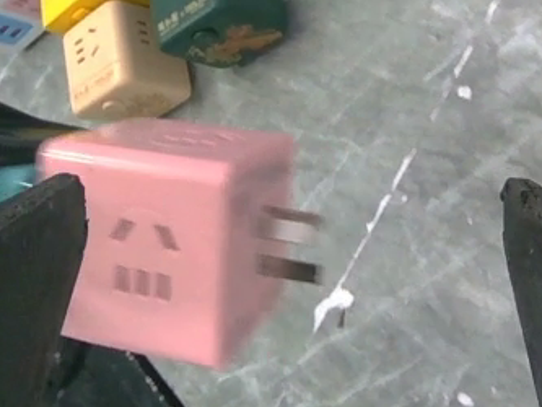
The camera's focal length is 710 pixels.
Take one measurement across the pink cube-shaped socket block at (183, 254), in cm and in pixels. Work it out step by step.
True size ≈ 7.4 cm
Edge pixels: (162, 121), (201, 364)
Size in the image = √((201 − 162)² + (364 − 121)²) = 246 px
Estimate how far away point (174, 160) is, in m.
0.19
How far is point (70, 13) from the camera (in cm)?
43.2
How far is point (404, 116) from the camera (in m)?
0.36
